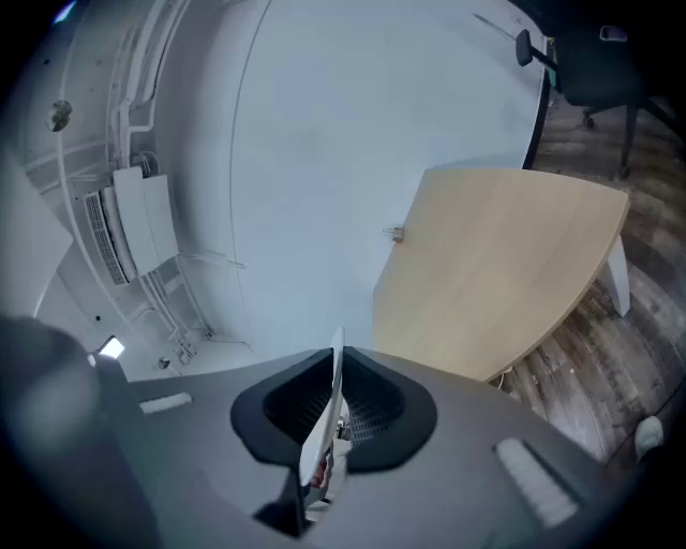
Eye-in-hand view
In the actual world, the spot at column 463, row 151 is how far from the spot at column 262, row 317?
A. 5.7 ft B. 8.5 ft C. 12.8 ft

B. 8.5 ft

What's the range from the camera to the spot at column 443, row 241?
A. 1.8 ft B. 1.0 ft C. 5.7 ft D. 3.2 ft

A. 1.8 ft

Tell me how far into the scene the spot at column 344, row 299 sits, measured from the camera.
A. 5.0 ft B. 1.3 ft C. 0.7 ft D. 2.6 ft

A. 5.0 ft

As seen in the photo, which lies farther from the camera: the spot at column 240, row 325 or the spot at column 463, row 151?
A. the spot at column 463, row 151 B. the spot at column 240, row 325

B. the spot at column 240, row 325

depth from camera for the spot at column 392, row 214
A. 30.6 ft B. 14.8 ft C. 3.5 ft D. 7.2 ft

C. 3.5 ft

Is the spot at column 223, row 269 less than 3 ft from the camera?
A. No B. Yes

A. No

